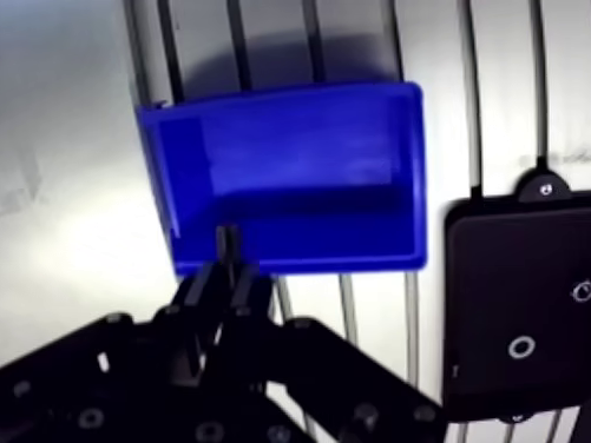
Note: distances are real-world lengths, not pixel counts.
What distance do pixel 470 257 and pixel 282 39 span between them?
7.90 inches

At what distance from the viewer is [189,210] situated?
1.014ft

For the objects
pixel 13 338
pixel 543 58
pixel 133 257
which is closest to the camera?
pixel 543 58

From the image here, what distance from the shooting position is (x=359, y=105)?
0.286m

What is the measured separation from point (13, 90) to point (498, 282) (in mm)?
414

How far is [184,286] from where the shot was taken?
0.162 metres

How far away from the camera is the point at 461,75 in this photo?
0.269 metres

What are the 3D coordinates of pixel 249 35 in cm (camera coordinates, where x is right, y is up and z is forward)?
(-3.1, 12.3, 28.0)

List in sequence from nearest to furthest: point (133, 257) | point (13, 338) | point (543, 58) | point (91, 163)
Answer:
point (543, 58) < point (91, 163) < point (133, 257) < point (13, 338)

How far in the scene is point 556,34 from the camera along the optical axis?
246mm

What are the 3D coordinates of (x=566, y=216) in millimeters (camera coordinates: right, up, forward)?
(196, 5, 285)

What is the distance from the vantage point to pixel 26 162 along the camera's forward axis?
12.98 inches

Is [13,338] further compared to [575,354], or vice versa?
[13,338]

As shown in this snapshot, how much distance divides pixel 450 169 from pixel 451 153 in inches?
0.42

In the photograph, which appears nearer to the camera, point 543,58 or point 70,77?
point 543,58

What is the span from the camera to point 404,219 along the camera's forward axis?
289 mm

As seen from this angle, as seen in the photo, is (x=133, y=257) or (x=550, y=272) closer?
(x=550, y=272)

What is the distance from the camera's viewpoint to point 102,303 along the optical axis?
1.223ft

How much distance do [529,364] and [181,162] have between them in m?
0.325

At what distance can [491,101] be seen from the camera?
0.272 meters

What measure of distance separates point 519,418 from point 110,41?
467mm

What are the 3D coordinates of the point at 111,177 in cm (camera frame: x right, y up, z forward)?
(-14.0, 3.4, 32.3)

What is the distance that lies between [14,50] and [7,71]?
19 mm
